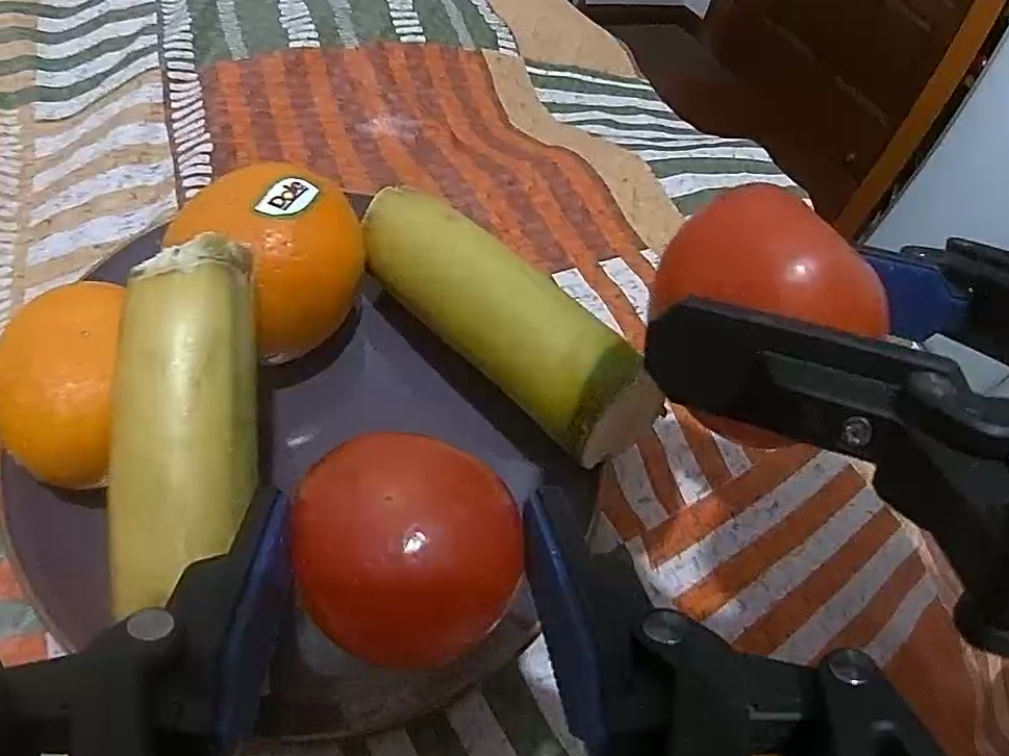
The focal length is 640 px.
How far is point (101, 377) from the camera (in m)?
0.156
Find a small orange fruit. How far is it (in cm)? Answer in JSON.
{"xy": [292, 217], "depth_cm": 18.0}
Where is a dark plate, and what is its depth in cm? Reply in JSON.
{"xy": [384, 372], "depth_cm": 21.5}
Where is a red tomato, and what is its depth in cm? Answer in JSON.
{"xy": [407, 542], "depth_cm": 10.0}
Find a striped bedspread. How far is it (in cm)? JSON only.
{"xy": [20, 85], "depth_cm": 27.9}
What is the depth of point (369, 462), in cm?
11.1
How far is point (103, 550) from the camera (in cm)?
16.7
